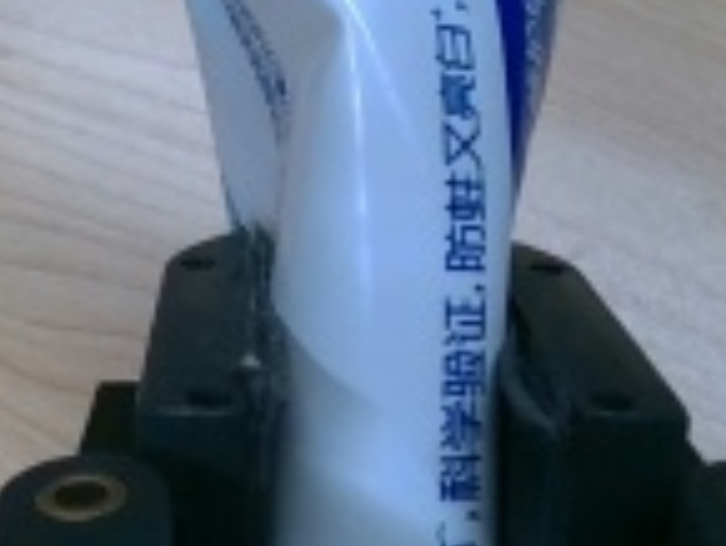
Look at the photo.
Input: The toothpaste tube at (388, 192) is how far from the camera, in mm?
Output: 80 mm
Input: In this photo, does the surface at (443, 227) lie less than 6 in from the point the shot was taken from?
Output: yes
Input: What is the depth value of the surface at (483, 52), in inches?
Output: 3.1 in
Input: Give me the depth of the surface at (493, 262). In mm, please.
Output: 82 mm
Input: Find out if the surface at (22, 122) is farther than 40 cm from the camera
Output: no
